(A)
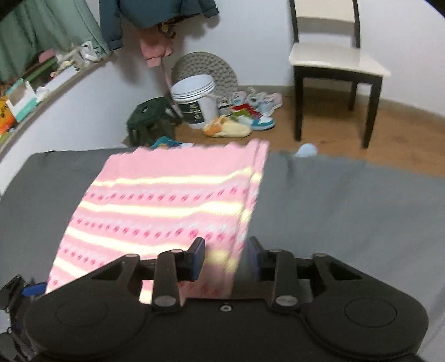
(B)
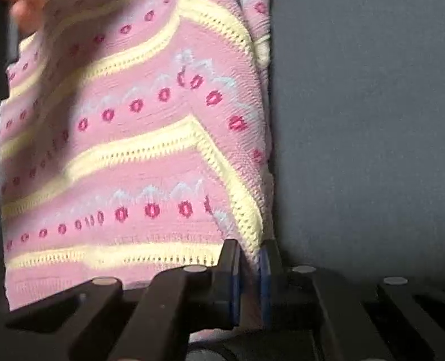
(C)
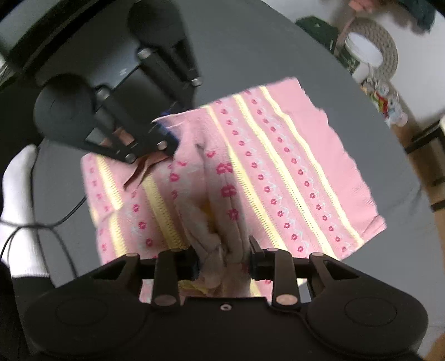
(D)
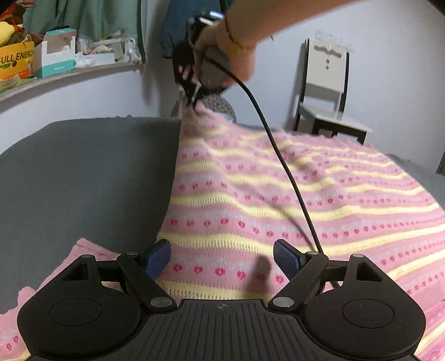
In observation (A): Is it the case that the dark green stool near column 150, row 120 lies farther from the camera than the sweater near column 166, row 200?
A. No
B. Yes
B. Yes
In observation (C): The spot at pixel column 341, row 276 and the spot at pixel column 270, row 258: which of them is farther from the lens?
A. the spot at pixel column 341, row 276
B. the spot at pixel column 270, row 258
B. the spot at pixel column 270, row 258
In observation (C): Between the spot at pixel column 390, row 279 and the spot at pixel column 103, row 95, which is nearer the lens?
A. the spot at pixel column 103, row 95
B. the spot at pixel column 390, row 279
A. the spot at pixel column 103, row 95
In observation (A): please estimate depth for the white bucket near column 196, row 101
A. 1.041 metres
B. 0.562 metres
A. 1.041 metres
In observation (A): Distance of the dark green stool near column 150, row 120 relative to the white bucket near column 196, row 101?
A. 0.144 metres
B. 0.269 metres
B. 0.269 metres
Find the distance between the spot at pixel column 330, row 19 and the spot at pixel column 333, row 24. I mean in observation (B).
0.003 metres
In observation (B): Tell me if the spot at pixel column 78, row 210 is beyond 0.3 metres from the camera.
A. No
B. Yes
A. No
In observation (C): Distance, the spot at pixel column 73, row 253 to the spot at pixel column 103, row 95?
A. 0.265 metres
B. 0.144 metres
A. 0.265 metres
